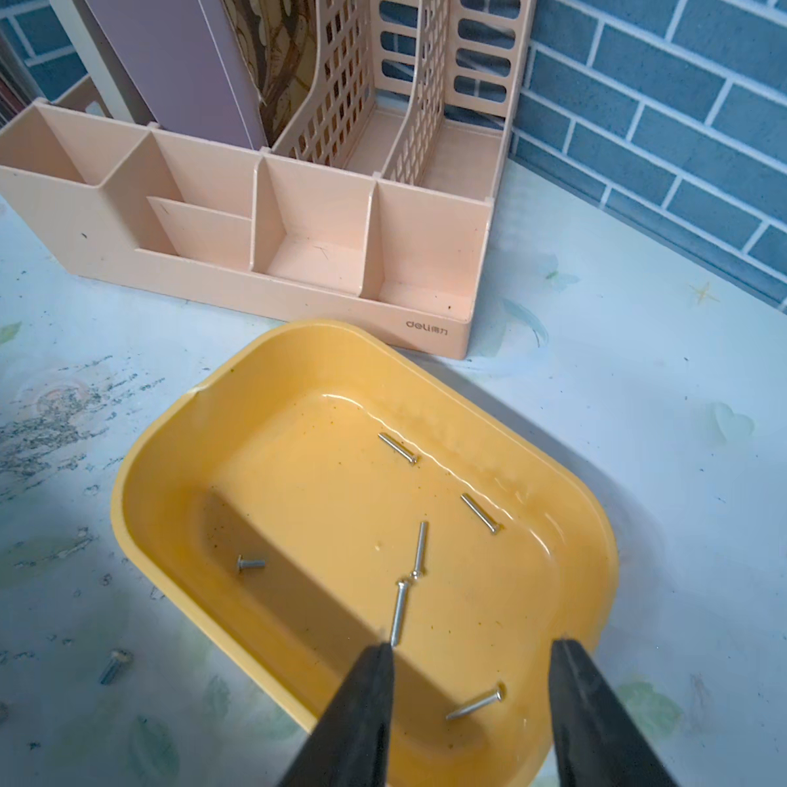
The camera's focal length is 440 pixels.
To line the gripper up with the screw at pixel (500,692), it should move 2 cm right and 16 cm down.
The arm's lateral step to align the jaws with the shallow yellow-orange plastic storage tub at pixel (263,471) is 14 cm left.
Depth-wise, along the approach, the shallow yellow-orange plastic storage tub lies in front of the fingers by 19 cm.
For the fingertips to be even with the screw at pixel (500,692), the arm must advance 10 cm.
